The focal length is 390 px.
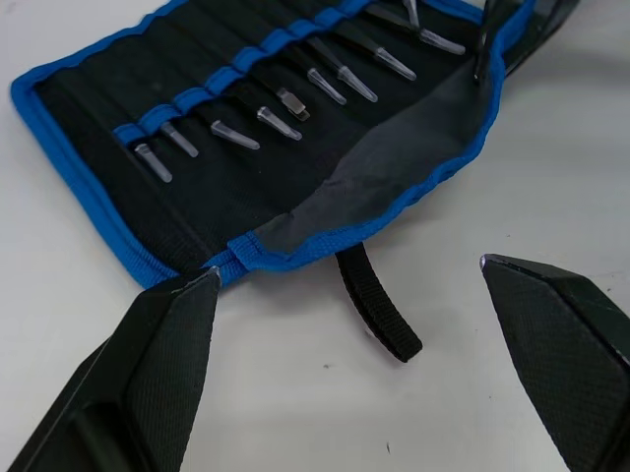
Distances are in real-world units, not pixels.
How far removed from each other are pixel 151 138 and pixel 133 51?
0.212ft

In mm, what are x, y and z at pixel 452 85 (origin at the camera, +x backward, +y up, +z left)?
(-181, 71, -64)

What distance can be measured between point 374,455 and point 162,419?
73mm

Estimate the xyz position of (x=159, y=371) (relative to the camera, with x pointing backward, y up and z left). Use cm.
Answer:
(-6.7, -2.4, 2.7)

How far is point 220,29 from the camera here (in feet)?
0.686

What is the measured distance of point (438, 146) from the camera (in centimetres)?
15.7

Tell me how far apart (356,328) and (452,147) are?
3.27 inches

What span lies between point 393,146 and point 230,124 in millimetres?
74

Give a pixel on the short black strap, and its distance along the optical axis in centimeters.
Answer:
(379, 315), 13.1 centimeters

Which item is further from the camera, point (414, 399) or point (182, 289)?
point (414, 399)

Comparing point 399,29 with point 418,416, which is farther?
point 399,29

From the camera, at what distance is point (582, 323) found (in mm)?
66

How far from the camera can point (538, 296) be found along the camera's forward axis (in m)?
0.078

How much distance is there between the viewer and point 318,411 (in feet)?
0.398

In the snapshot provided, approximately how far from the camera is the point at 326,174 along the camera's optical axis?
161mm

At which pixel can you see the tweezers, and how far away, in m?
(340, 69), 0.192 m

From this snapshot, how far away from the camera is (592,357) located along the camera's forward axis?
63 millimetres

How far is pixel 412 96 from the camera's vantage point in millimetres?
182

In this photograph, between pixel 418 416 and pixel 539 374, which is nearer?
pixel 539 374
